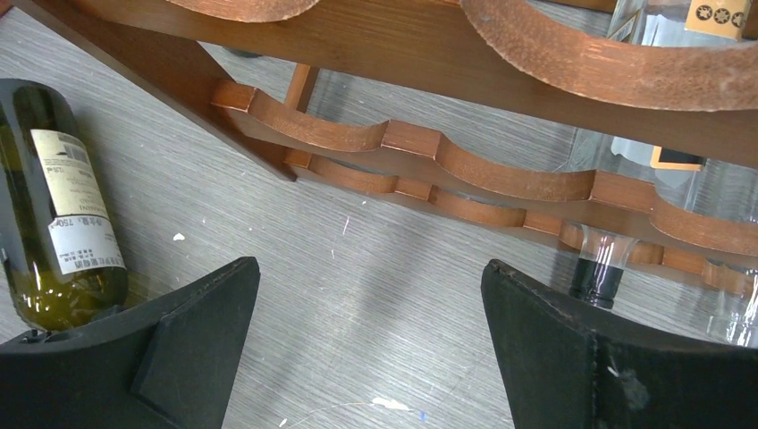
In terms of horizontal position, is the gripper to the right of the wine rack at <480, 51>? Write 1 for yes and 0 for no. 0
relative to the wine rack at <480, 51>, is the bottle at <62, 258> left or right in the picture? left
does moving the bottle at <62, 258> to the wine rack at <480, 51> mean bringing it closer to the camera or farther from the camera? closer
